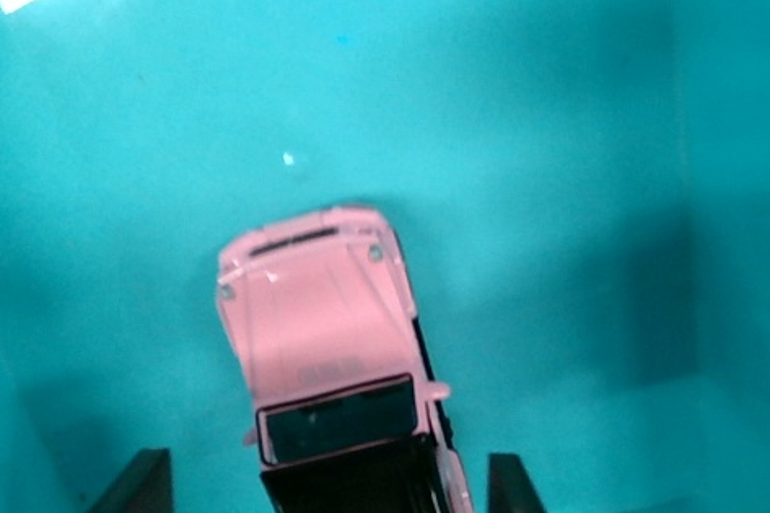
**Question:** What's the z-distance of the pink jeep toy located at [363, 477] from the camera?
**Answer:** 6.3 inches.

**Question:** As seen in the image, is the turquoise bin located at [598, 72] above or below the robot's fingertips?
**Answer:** Above.

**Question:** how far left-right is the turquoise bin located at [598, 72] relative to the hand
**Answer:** Right: 2.9 inches.

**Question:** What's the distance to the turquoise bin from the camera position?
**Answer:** 7.0 inches.

